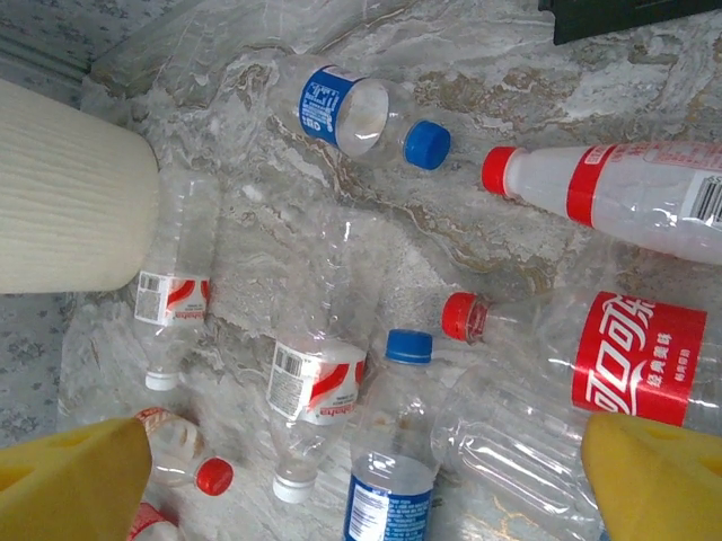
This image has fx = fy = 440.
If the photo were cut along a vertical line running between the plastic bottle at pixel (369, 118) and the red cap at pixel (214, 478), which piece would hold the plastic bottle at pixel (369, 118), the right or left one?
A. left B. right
B.

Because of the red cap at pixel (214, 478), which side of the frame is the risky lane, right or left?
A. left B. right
A.

